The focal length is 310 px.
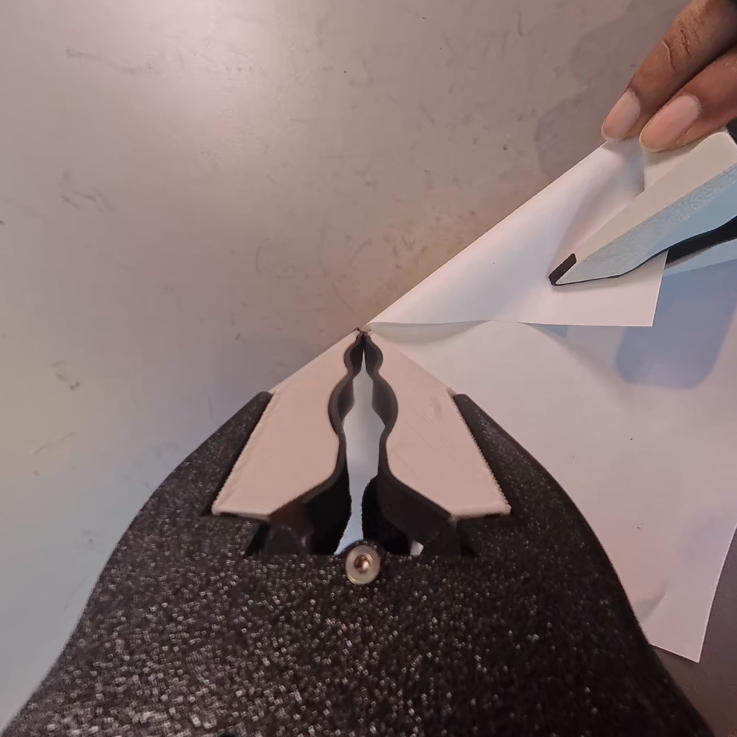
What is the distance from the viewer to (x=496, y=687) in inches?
1.57

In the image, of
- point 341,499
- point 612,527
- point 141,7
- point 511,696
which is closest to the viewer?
point 511,696

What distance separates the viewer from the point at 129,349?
15.4 centimetres

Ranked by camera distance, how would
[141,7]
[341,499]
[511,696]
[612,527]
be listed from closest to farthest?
[511,696], [341,499], [141,7], [612,527]

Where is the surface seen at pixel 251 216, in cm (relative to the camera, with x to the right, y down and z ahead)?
(-5.5, -7.2, 14.5)

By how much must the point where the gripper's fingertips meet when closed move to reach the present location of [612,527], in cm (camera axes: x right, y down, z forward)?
(13.5, 10.3, 1.8)

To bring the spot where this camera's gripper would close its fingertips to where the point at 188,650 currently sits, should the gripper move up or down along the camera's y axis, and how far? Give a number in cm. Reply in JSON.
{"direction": "down", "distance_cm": 5.3}

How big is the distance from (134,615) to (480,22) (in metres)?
0.223

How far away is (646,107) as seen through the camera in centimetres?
10.7

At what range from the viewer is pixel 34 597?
17.4 cm

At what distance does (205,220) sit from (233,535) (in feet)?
0.467

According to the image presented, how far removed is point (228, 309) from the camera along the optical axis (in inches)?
5.98

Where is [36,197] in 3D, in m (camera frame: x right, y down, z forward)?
(-0.153, -0.079, 0.143)

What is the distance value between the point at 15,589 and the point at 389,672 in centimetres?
25.5

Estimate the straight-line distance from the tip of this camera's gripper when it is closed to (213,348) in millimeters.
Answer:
78

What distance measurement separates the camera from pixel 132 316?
0.498ft

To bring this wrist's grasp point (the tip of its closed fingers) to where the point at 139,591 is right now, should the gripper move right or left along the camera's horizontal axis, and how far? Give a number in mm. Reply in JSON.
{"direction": "left", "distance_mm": 39}

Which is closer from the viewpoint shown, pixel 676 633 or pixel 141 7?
pixel 141 7

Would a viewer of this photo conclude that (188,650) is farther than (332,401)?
No

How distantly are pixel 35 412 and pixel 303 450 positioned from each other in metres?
0.174

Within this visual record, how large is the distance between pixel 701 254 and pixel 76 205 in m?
0.263

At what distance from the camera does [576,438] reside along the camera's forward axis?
163 millimetres

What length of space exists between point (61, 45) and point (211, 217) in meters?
0.091

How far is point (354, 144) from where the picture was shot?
0.141m

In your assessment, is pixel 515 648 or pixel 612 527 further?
pixel 612 527

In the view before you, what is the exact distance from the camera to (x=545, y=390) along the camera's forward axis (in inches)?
6.27

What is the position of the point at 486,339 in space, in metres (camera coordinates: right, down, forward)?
(0.059, -0.014, 0.155)
